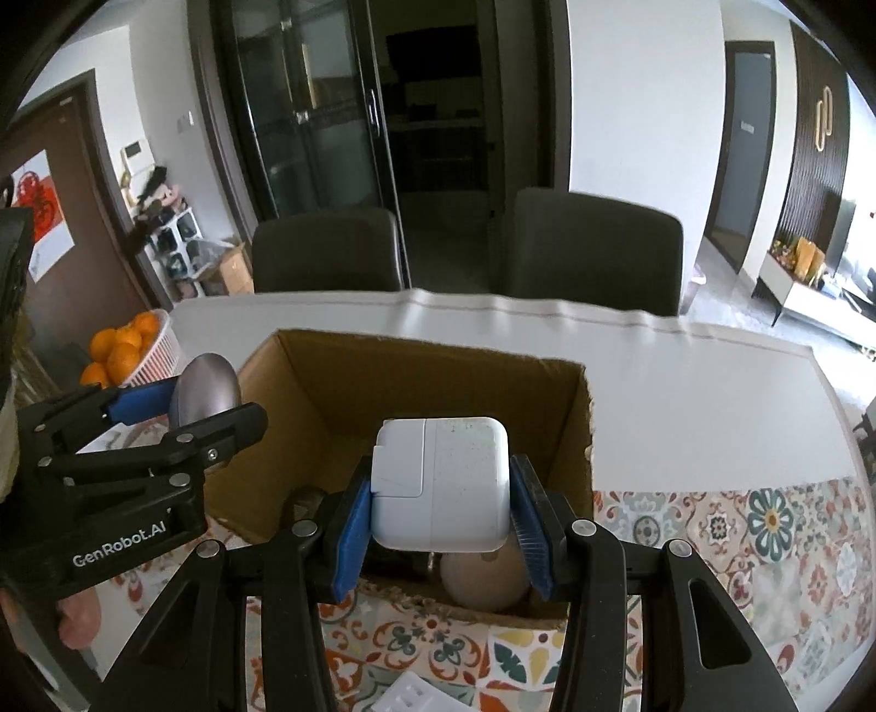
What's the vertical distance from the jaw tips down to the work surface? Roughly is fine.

18 cm

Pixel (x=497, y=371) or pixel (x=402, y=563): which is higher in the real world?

pixel (x=497, y=371)

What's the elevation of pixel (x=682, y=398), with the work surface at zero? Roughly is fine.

0 cm

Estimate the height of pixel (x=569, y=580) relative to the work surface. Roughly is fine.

22 cm

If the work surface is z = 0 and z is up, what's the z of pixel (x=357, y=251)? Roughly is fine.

5 cm

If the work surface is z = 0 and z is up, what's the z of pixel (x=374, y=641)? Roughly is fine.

0 cm

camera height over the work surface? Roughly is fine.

30 cm

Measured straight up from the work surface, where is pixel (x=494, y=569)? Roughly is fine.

5 cm

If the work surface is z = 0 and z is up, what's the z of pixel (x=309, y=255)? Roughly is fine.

4 cm

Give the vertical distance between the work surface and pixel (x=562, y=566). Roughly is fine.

22 cm

